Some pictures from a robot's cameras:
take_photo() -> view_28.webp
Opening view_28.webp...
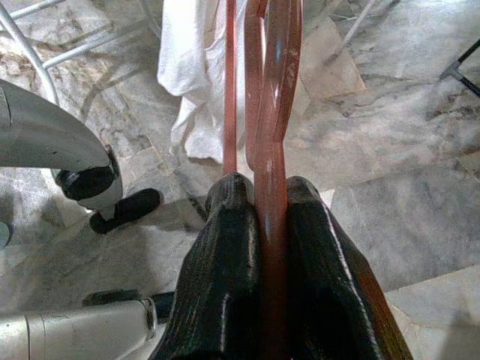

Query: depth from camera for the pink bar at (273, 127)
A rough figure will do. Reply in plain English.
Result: 0.08 m.
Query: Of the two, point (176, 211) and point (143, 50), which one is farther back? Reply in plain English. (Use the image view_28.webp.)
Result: Point (143, 50) is further away.
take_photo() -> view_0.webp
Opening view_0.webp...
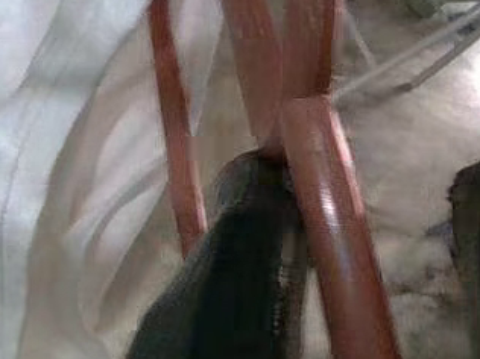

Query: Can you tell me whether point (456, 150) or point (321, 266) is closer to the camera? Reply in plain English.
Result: It's point (321, 266).
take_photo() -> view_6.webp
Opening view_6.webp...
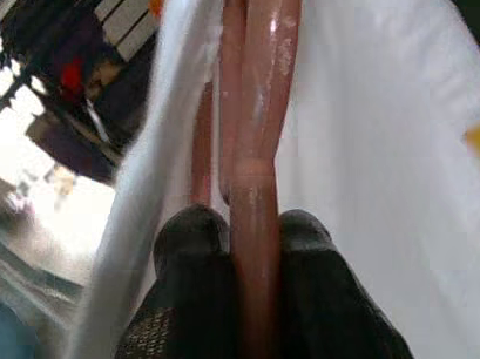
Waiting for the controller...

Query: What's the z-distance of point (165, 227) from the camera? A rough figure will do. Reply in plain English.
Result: Roughly 0.08 m.
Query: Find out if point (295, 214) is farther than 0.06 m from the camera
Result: Yes.
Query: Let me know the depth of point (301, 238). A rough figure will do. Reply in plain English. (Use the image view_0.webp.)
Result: Estimated at 0.08 m.
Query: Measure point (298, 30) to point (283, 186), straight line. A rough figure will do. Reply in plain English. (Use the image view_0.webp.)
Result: My estimate is 0.02 m.
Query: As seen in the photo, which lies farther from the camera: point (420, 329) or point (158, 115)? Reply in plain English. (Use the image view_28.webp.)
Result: Point (158, 115) sits farther back.
